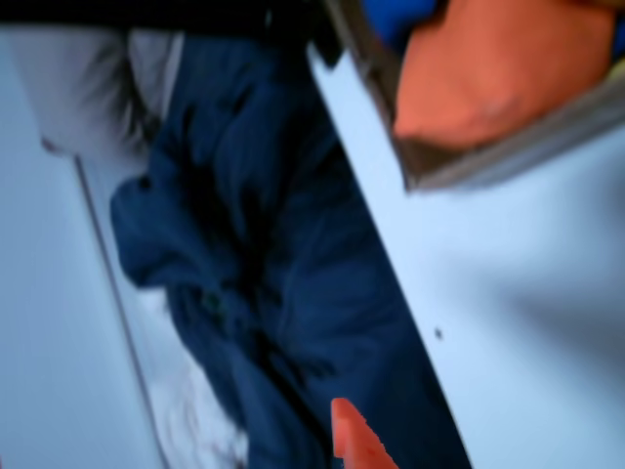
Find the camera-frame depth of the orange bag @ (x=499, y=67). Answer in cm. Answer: 11.4 cm.
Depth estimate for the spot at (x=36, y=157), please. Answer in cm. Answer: 105.5 cm, roughly.
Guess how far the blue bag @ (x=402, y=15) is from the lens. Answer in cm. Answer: Roughly 13.7 cm.
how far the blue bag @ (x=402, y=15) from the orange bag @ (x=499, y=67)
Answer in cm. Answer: About 4.8 cm, straight-line.
